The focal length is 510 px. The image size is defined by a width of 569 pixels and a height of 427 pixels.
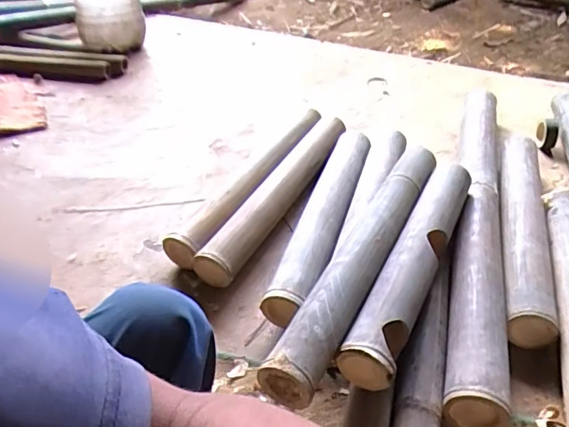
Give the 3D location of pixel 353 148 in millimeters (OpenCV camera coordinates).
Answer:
(156, -148, 1157)

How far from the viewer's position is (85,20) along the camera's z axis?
1.60 m

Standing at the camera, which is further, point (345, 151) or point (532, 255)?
point (345, 151)

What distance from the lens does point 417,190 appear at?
908mm

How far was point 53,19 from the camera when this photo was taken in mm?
1713

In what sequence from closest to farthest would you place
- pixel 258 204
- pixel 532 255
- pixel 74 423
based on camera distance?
pixel 74 423, pixel 532 255, pixel 258 204

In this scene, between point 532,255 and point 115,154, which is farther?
point 115,154

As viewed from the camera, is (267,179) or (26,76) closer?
(267,179)

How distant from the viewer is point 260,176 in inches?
41.59

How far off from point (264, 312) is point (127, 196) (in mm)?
498

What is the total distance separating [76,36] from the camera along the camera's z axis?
168.9cm

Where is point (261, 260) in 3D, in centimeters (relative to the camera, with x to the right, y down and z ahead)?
(-4.4, 8.8, 95.5)

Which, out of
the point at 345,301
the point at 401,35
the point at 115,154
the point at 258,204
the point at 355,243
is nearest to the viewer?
the point at 345,301

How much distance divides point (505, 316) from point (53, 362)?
2.331 ft

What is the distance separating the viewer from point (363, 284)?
0.74 metres

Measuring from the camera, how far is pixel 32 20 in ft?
5.72

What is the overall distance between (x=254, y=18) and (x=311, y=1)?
310 mm

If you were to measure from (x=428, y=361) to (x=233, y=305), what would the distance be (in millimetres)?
325

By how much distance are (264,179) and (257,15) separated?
1.74 meters

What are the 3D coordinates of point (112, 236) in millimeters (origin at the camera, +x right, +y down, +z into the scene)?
(-345, 45, 1007)

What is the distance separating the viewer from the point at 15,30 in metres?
1.72

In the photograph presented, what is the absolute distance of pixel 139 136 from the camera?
4.386ft

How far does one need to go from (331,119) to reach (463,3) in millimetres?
1820
